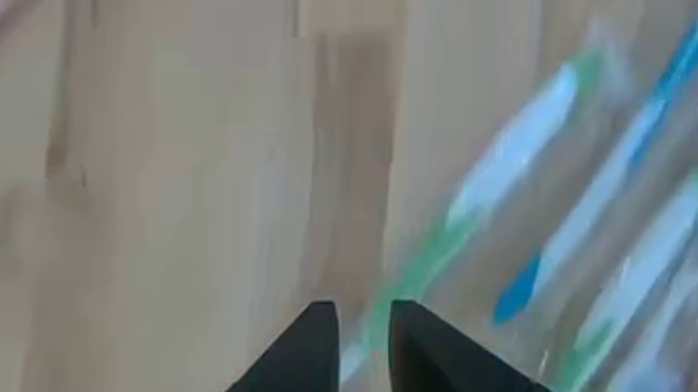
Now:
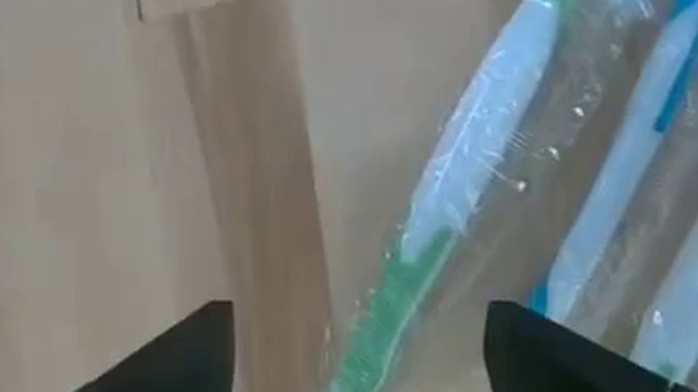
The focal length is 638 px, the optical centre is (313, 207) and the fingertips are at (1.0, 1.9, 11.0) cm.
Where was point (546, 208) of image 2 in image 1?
[551, 200]
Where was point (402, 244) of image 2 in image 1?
[446, 213]
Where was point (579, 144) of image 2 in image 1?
[578, 166]
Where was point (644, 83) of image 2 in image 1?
[625, 135]
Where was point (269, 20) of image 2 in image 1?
[388, 60]
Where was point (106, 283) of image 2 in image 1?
[207, 213]
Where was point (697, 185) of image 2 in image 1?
[646, 205]
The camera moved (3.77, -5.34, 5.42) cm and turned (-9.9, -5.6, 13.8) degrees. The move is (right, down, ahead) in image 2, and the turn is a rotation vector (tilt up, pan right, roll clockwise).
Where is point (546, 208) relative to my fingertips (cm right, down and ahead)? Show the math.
Same point in image 1: (551, 200)
Lens distortion: small
Corrected for the turn = (551, 200) rotated by (9.9, 5.6, -13.8) degrees = (609, 18)
Parallax in y = 18 − 208 = -190 px
Pixels from centre = 18 − 207 = -189 px
Depth = (focal length × move down − pixels from centre × move ahead) ÷ parallax = (638 × (-5.34) − (-189) × 5.42) ÷ (-190) = (-3406.92 − (-1024.38)) ÷ (-190) = -2382.54 ÷ (-190) = 12.5 cm
Right of the camera = (x − centre x) × depth ÷ focal length = (546 − 313) × 12.5 ÷ 638 = 4.6 cm
Down from the camera = (y − centre y) × depth ÷ focal length = (208 − 207) × 12.5 ÷ 638 = 0.0 cm
Offset = (right, down, depth) − fingertips = (4.6, 0.0, 12.5) − (1.0, 1.9, 11.0) = (3.6, -1.9, 1.5) cm
Between the fingers? no
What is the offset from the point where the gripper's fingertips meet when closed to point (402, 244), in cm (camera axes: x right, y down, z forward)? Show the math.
Same point in image 1: (446, 213)
Lens distortion: small
Corrected for the turn = (446, 213) rotated by (9.9, 5.6, -13.8) degrees = (499, 60)
Parallax in y = 60 − 244 = -184 px
Pixels from centre = 60 − 207 = -147 px
Depth = (focal length × move down − pixels from centre × move ahead) ÷ parallax = (638 × (-5.34) − (-147) × 5.42) ÷ (-184) = (-3406.92 − (-796.74)) ÷ (-184) = -2610.18 ÷ (-184) = 14.2 cm
Right of the camera = (x − centre x) × depth ÷ focal length = (402 − 313) × 14.2 ÷ 638 = 2.0 cm
Down from the camera = (y − centre y) × depth ÷ focal length = (244 − 207) × 14.2 ÷ 638 = 0.8 cm
Offset = (right, down, depth) − fingertips = (2.0, 0.8, 14.2) − (1.0, 1.9, 11.0) = (1.0, -1.1, 3.2) cm
Between the fingers? no
